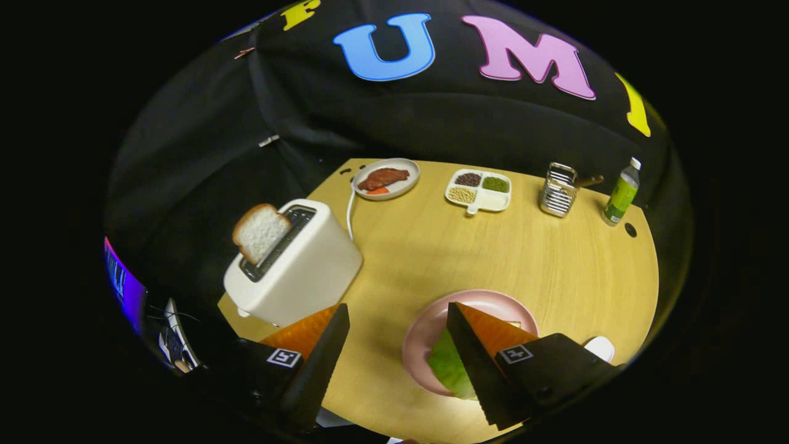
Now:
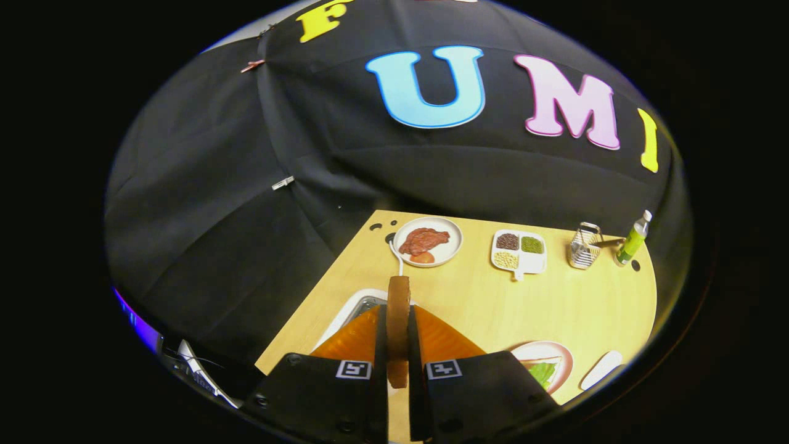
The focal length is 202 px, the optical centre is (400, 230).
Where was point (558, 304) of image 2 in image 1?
[520, 246]
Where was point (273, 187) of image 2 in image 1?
[260, 145]
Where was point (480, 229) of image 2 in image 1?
[443, 169]
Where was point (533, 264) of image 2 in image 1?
[493, 201]
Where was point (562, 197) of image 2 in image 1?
[534, 141]
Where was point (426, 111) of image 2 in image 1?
[383, 67]
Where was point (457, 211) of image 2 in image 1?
[427, 156]
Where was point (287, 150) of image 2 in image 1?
[273, 114]
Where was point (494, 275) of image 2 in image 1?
[446, 210]
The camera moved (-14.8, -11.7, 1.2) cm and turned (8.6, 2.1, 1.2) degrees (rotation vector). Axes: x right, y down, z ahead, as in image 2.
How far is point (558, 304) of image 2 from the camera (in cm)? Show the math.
Same point in image 1: (520, 246)
Lens distortion: too large to triangulate
Depth ≈ 33.6 cm
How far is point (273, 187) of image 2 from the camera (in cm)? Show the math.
Same point in image 1: (260, 145)
Lens distortion: too large to triangulate
Depth ≈ 69.1 cm
